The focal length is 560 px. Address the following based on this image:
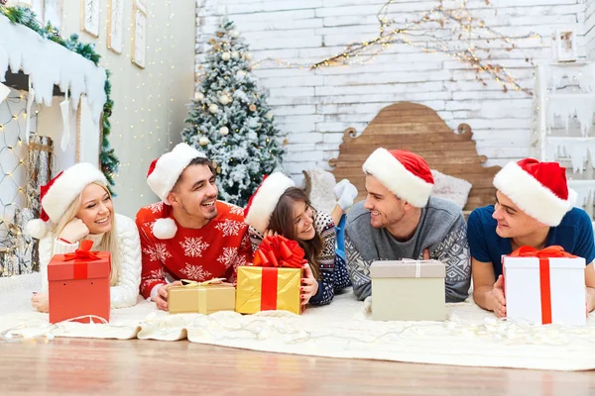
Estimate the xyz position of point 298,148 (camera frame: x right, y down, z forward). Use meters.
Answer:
(0.02, -0.53, 5.98)

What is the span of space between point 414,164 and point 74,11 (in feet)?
10.4

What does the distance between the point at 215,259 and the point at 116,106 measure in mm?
2861

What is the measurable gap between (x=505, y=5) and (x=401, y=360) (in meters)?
5.11

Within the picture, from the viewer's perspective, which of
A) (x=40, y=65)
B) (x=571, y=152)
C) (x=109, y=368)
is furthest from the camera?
(x=571, y=152)

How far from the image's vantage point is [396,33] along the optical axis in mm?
5777

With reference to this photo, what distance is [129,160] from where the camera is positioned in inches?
200

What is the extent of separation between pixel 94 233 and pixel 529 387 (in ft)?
5.62

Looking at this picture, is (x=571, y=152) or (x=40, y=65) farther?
(x=571, y=152)

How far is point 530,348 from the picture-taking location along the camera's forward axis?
1496 mm

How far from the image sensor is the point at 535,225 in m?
2.04

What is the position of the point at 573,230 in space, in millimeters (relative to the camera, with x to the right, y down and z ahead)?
(1035, 121, 2088)

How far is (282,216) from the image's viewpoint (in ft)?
7.51

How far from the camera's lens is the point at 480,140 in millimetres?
5605

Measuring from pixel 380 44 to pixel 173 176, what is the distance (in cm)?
396

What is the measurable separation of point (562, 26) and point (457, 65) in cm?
107

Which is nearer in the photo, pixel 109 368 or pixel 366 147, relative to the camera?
pixel 109 368

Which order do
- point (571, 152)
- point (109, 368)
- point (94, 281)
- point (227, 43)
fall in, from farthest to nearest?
point (227, 43) → point (571, 152) → point (94, 281) → point (109, 368)

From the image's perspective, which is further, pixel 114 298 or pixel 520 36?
pixel 520 36

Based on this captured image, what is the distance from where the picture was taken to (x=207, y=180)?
2.48 meters

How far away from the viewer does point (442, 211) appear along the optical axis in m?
2.30

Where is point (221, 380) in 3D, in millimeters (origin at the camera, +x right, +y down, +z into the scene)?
(-170, 410, 1248)

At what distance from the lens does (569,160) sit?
17.2ft
